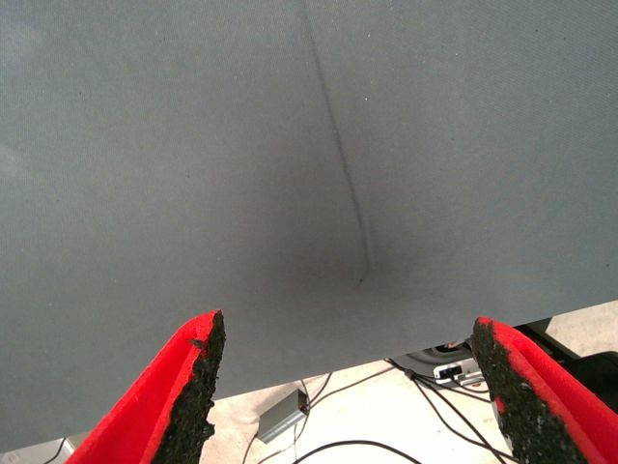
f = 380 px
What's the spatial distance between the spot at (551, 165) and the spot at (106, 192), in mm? It's about 255 millimeters.
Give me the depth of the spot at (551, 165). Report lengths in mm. About 218 millimeters.
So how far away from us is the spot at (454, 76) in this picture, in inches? It's about 7.7 inches away.
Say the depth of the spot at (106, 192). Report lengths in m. Close to 0.209 meters.
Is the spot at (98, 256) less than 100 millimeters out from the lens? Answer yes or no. no
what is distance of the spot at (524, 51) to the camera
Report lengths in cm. Roughly 19.3 centimeters from the viewpoint.
